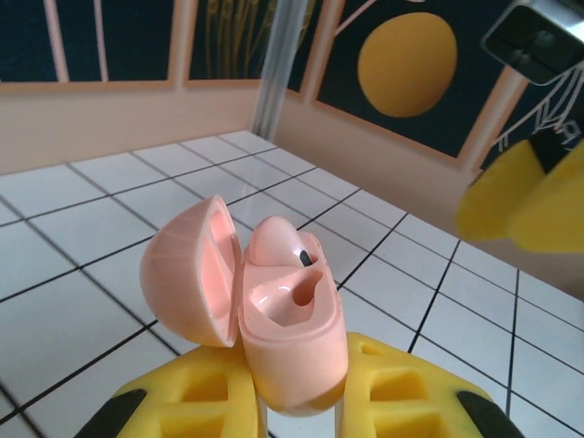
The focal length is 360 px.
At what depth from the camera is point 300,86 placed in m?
0.78

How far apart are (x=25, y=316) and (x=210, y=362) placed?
30.4 cm

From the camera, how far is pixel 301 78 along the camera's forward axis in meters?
0.77

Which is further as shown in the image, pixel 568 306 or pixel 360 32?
pixel 360 32

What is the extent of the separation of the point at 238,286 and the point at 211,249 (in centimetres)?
1.1

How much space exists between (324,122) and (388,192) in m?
0.20

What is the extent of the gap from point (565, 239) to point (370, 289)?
12.70 inches

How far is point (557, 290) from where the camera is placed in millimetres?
568

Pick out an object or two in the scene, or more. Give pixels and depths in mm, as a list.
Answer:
- seated earbud (278,245): 84 mm

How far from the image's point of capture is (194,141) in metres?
0.68

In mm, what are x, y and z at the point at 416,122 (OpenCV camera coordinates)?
(238, -185, 676)

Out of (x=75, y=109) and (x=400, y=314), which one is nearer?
(x=400, y=314)

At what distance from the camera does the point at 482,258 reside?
23.32 inches

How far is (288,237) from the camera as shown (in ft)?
0.28

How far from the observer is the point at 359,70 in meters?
0.70

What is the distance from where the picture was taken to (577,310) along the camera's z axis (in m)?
0.53

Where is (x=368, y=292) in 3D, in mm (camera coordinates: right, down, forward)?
(95, 87, 438)

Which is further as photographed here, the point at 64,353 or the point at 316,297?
the point at 64,353
